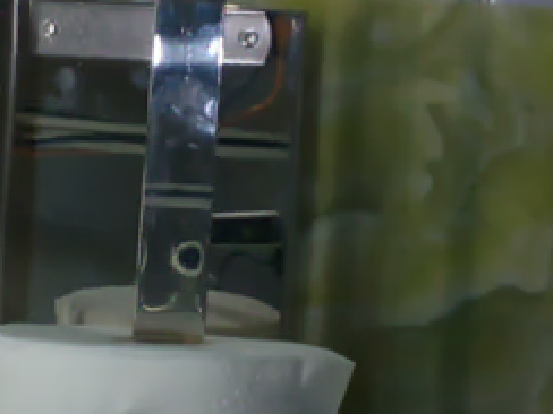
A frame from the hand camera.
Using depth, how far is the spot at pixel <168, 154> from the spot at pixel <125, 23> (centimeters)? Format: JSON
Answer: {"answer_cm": 9.6}
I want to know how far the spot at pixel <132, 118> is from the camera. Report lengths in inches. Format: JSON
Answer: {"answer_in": 12.8}
